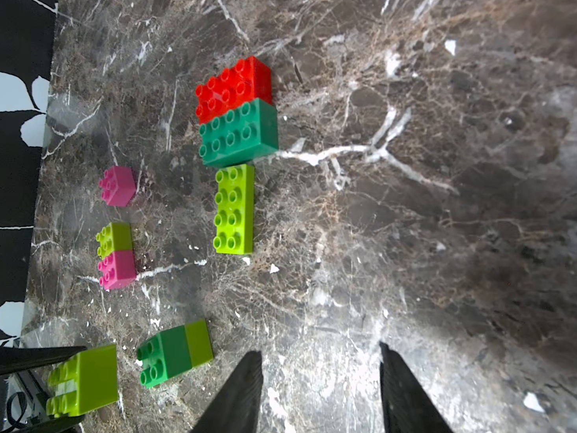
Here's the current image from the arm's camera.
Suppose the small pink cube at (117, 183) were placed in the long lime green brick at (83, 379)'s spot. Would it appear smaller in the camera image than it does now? No.
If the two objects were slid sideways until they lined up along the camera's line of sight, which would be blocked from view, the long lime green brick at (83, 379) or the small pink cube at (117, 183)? The small pink cube.
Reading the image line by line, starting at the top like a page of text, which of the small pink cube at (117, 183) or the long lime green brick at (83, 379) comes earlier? The small pink cube.
